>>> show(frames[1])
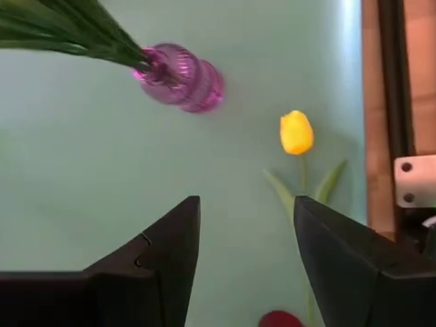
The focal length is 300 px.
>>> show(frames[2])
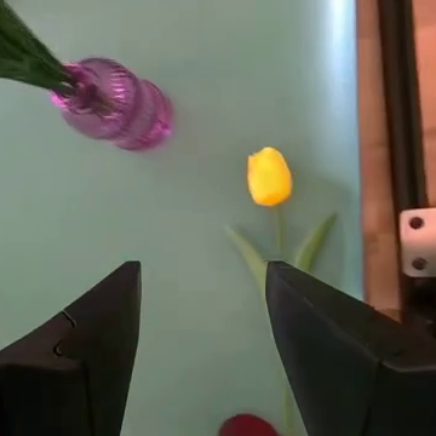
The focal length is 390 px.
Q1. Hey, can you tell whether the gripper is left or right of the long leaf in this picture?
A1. left

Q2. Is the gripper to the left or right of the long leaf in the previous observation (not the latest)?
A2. left

